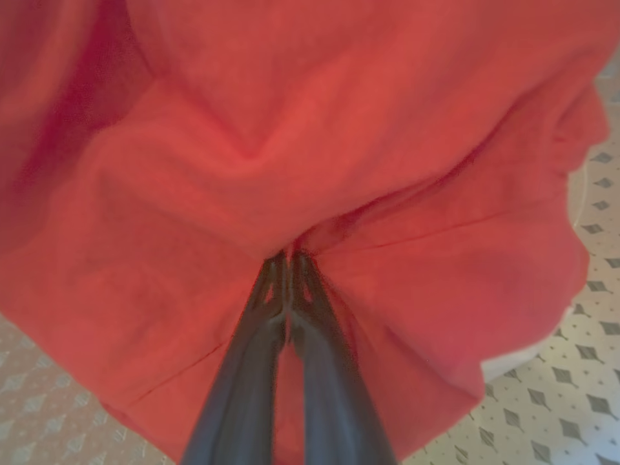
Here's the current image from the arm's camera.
From the viewpoint of this photo, the spot at (19, 388) is 13.9 cm away.
The segment joining the spot at (75, 408) and the spot at (19, 388) has a length of 3.0 cm.
The spot at (5, 389) has a depth from the camera of 13.4 cm.
Relative to the camera, the spot at (62, 407) sits at a depth of 15.4 cm.
The camera sees the spot at (30, 409) at a depth of 14.1 cm.
The spot at (5, 389) and the spot at (41, 434) are 2.7 cm apart.
The spot at (41, 434) is at a depth of 14.0 cm.
As far as I can tell, the spot at (7, 338) is 13.8 cm from the camera.
